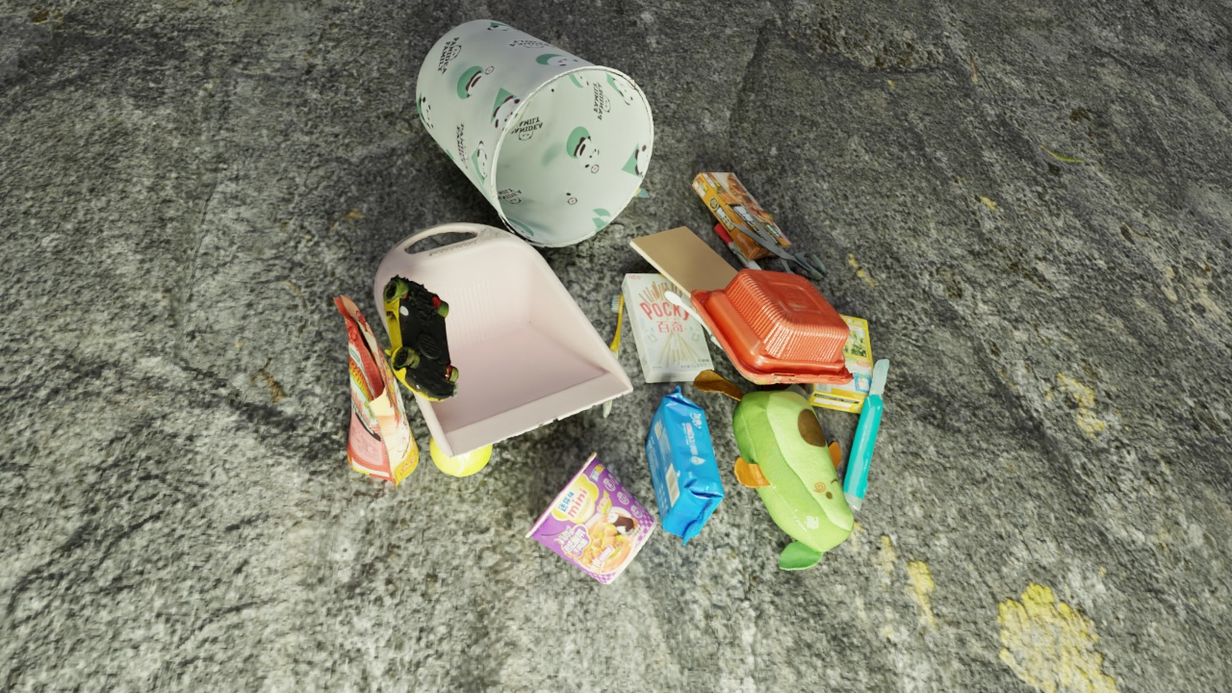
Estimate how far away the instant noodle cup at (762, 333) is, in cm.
106.6
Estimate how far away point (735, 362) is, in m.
1.092
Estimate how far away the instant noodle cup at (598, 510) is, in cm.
90.5
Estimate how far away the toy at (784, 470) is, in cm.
100.3
